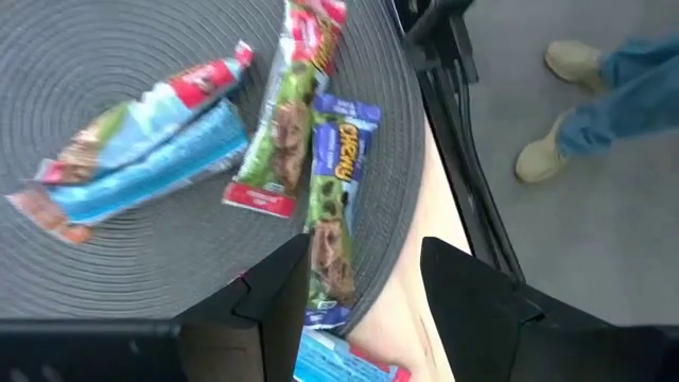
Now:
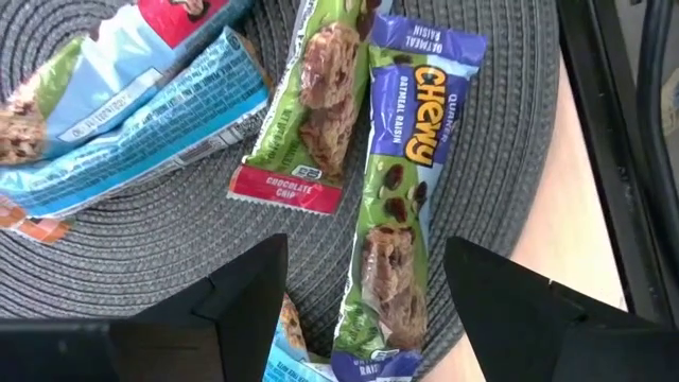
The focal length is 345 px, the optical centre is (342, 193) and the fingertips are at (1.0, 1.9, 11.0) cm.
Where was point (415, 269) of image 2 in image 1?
[343, 246]
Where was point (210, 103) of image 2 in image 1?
[212, 143]
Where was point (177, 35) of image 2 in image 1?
[193, 102]
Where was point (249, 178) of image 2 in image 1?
[237, 191]
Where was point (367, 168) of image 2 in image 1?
[312, 183]
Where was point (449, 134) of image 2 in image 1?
[361, 163]
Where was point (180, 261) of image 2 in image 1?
[179, 255]
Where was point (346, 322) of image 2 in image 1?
[311, 291]
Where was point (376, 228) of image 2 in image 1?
[318, 220]
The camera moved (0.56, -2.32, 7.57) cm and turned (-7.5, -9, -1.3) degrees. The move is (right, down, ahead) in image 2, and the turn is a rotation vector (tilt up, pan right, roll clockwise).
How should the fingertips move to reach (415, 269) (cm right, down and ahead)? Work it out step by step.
Same point in image 1: (343, 246)
Lens distortion: small
Without the rotation = (343, 246) rotated by (7.5, 9, 1.3) degrees = (397, 201)
Disparity in y = 201 - 269 = -68 px
Pixels from centre = 201 - 193 = 8 px
Depth = (focal length * move down - pixels from centre * move ahead) / disparity = (345 * (-2.32) - 8 * 7.57) / (-68) = (-800.4 - 60.56) / (-68) = -860.96 / (-68) = 12.7 cm
Right of the camera = (x - centre x) * depth / focal length = (415 - 342) * 12.7 / 345 = 2.7 cm
Down from the camera = (y - centre y) * depth / focal length = (269 - 193) * 12.7 / 345 = 2.8 cm
Offset = (right, down, depth) - fingertips = (2.7, 2.8, 12.7) - (1.0, 1.9, 11.0) = (1.7, 0.9, 1.7) cm
Between the fingers? maybe
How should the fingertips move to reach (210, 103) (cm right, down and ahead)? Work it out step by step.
Same point in image 1: (212, 143)
Lens distortion: small
Without the rotation = (212, 143) rotated by (7.5, 9, 1.3) degrees = (270, 97)
Disparity in x = 270 - 210 = 60 px
Pixels from centre = 270 - 342 = -72 px
Depth = (focal length * move right - pixels from centre * move ahead) / disparity = (345 * 0.56 - (-72) * 7.57) / 60 = (193.2 - (-545.04)) / 60 = 738.24 / 60 = 12.3 cm
Right of the camera = (x - centre x) * depth / focal length = (210 - 342) * 12.3 / 345 = -4.7 cm
Down from the camera = (y - centre y) * depth / focal length = (103 - 193) * 12.3 / 345 = -3.2 cm
Offset = (right, down, depth) - fingertips = (-4.7, -3.2, 12.3) - (1.0, 1.9, 11.0) = (-5.7, -5.1, 1.3) cm
Between the fingers? no
